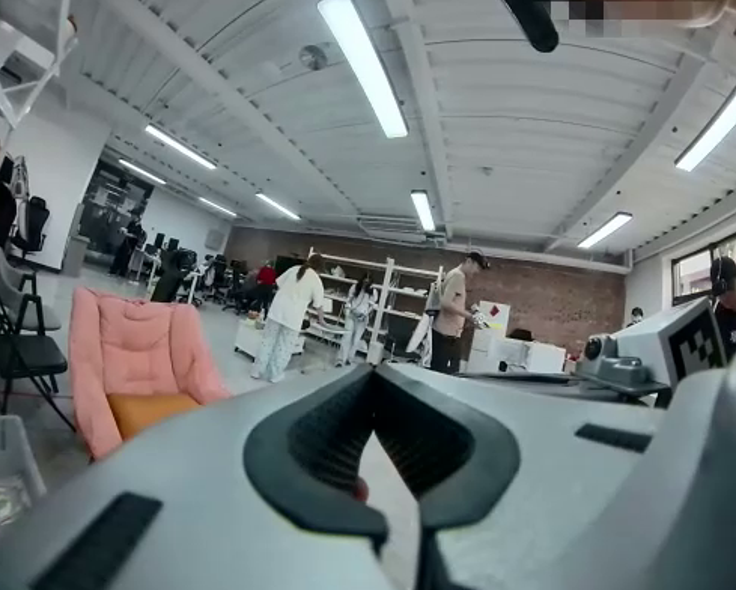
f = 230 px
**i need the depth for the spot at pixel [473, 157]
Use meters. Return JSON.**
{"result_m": 2.098}

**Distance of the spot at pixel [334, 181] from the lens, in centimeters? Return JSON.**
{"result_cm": 349.8}

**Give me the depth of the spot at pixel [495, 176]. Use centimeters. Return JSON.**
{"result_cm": 232.3}

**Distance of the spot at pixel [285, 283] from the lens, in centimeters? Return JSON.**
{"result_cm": 237.3}

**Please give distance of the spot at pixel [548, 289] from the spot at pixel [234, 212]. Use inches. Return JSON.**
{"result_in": 280.6}

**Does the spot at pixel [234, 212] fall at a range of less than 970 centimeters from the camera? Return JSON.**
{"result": true}

